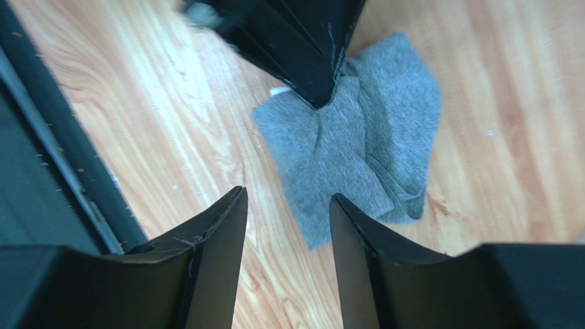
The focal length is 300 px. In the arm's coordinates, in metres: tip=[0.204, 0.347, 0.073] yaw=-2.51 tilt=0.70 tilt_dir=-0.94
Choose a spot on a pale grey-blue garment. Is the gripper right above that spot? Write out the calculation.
Pale grey-blue garment: at (350, 147)
Where the gripper would land: (288, 184)
Gap right in the picture ~ 0.037 m
Gap up in the picture ~ 0.021 m
Picture right, in the arm's axes = (cos(yaw), sin(yaw)) = (cos(-2.51), sin(-2.51)) = (-0.807, -0.590)
Picture up, in the arm's axes = (-sin(yaw), cos(yaw)) = (0.590, -0.807)
Move = gap right * picture right + gap up * picture up = 0.037 * (-0.807, -0.590) + 0.021 * (0.590, -0.807) = (-0.017, -0.039) m
New position = tip + move = (0.204, 0.347) + (-0.017, -0.039) = (0.187, 0.308) m
Length of the move = sqrt((-0.017)**2 + (-0.039)**2) = 0.043 m
Lined up (within 0.02 m)? 0.043 >= 0.02, so no
